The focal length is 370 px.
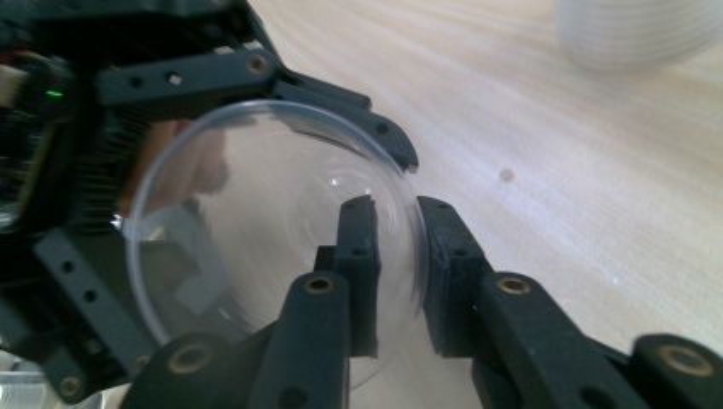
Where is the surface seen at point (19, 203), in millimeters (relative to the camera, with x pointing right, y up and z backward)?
(-89, 0, -96)

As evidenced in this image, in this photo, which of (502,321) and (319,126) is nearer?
(502,321)

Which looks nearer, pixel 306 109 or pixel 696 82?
pixel 306 109

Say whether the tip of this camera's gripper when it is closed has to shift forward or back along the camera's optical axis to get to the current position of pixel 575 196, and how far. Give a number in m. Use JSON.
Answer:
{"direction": "forward", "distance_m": 0.038}

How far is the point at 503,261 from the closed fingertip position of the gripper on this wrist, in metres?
0.068

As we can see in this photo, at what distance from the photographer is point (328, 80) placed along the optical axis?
26.8 cm

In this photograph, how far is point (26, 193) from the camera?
0.314ft

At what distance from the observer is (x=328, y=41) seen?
290 millimetres

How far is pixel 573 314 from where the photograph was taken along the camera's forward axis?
5.26 inches

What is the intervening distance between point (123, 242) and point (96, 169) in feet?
0.086

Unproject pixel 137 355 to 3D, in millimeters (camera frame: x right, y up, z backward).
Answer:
(-53, -36, -87)

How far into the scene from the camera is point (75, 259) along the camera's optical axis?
0.317 ft

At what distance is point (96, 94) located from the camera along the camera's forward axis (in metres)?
0.099

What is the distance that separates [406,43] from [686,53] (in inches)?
5.72

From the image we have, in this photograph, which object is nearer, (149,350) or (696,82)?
(149,350)

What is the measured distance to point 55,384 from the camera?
0.096 m

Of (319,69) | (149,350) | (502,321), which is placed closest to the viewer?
(502,321)

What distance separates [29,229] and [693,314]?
19.9cm

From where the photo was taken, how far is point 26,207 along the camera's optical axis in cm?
9.7

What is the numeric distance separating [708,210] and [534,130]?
7.0cm

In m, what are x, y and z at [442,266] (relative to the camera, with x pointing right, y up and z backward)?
(0.018, -0.013, -0.080)

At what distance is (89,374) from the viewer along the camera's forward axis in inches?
3.77

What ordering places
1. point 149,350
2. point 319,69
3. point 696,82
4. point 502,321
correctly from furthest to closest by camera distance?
1. point 319,69
2. point 696,82
3. point 149,350
4. point 502,321

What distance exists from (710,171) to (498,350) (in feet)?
0.413

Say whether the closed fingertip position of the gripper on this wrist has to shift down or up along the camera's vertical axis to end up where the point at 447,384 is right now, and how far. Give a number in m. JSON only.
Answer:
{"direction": "down", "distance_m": 0.064}

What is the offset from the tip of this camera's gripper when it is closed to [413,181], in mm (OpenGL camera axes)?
(19, 18, -81)

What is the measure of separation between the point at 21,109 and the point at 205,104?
0.044m
